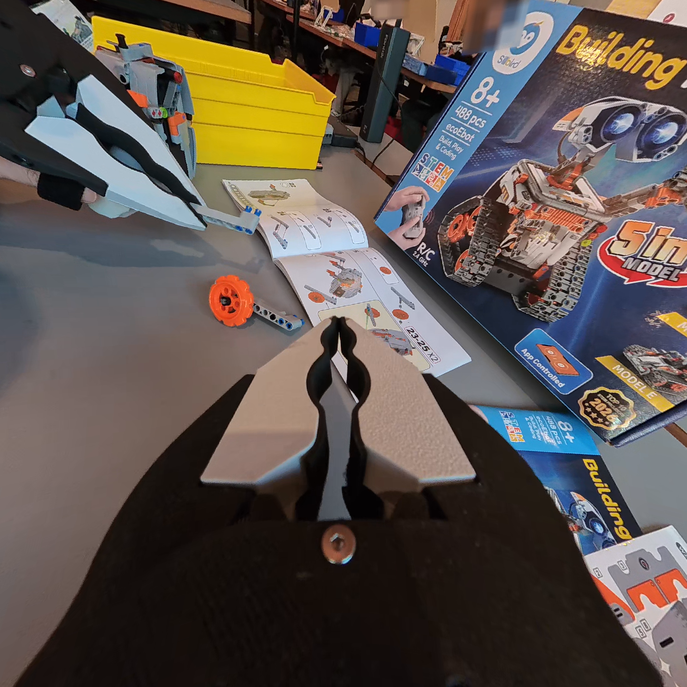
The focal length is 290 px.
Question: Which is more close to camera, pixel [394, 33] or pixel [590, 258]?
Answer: Pixel [590, 258].

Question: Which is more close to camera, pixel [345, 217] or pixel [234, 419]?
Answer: Pixel [234, 419].

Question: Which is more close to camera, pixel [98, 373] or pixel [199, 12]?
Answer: Pixel [98, 373].

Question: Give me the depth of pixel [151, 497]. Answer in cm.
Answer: 6.1 centimetres.

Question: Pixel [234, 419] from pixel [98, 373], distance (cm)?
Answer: 17.1 centimetres.

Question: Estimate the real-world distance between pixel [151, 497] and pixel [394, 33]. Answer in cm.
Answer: 76.9 centimetres.

